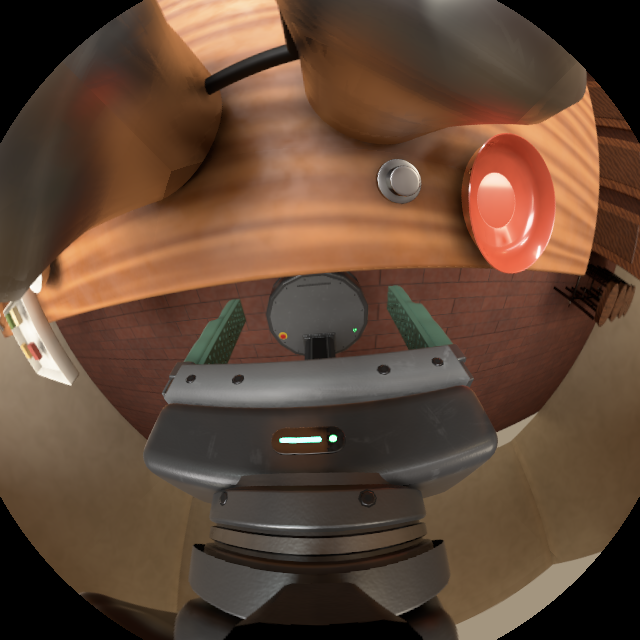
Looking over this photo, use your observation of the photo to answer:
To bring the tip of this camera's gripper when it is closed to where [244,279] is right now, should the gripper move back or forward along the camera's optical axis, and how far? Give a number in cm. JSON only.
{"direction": "forward", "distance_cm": 11.7}

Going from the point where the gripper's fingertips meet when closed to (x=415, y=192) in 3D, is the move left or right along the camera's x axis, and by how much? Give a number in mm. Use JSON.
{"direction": "right", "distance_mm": 110}

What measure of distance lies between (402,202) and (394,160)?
0.05 m

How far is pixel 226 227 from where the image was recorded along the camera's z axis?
24.0 cm

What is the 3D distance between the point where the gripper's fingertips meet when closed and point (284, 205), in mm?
143

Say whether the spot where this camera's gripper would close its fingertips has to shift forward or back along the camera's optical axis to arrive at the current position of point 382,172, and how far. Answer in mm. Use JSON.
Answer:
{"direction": "forward", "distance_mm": 39}

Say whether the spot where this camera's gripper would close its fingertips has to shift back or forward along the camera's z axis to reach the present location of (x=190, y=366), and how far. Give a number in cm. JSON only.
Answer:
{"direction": "back", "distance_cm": 8.5}

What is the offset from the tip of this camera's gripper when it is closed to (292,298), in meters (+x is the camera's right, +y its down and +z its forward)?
(-0.133, -0.095, 0.927)

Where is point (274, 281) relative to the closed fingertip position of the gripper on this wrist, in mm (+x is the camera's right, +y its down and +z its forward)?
(-272, -221, 1140)

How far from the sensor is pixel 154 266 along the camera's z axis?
0.26m

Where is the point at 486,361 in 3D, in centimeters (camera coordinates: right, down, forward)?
(171.6, 42.8, 178.9)

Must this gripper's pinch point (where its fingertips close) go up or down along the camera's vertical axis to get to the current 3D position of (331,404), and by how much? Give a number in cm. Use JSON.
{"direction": "down", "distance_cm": 3.8}

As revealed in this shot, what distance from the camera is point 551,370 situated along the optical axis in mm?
2115

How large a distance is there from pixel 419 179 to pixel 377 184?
0.05 meters

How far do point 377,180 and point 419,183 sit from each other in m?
0.05

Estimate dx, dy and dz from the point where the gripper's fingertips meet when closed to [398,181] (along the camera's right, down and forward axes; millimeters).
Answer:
(89, -137, 31)

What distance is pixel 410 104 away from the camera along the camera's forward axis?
0.220 feet

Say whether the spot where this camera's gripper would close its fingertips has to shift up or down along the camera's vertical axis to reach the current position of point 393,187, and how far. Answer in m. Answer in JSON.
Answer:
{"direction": "up", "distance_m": 0.130}

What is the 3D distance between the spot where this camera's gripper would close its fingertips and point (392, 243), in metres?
0.16

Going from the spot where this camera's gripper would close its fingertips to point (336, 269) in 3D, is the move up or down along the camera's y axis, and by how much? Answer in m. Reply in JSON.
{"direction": "up", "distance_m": 0.052}
